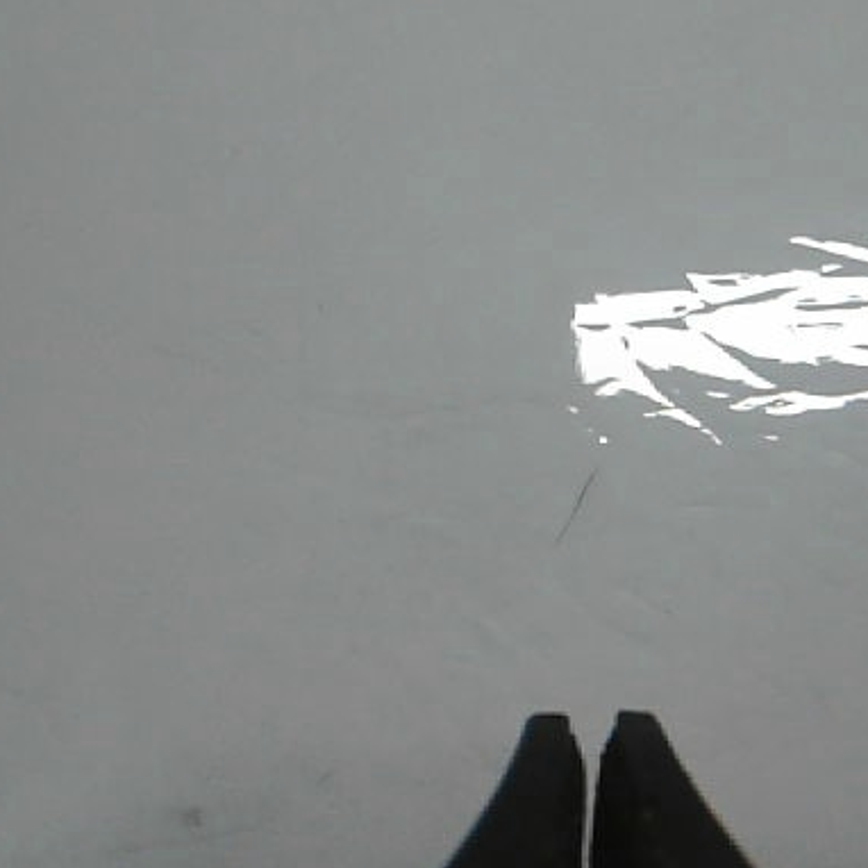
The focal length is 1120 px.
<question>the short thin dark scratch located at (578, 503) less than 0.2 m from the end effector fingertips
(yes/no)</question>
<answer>yes</answer>
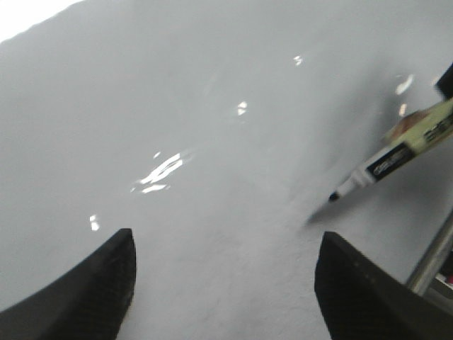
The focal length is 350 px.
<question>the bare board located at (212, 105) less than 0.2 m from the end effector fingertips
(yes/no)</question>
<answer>yes</answer>
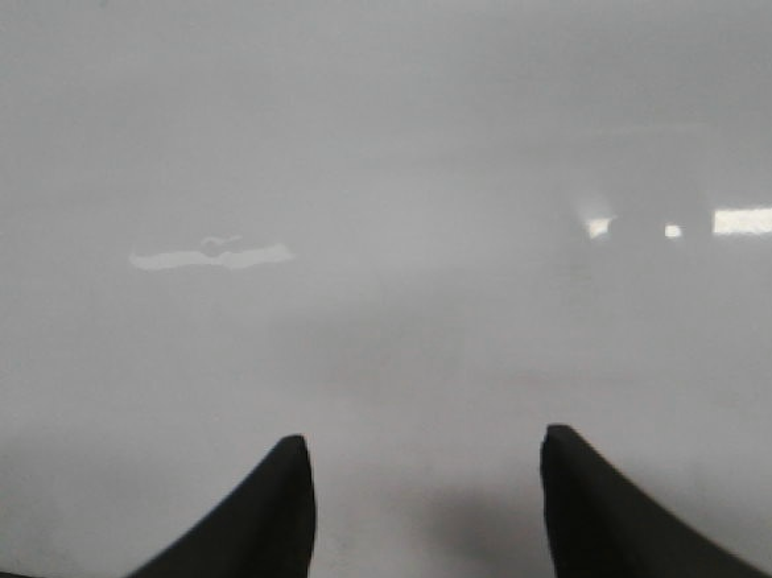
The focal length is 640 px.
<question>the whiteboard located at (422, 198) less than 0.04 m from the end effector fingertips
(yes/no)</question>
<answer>no</answer>
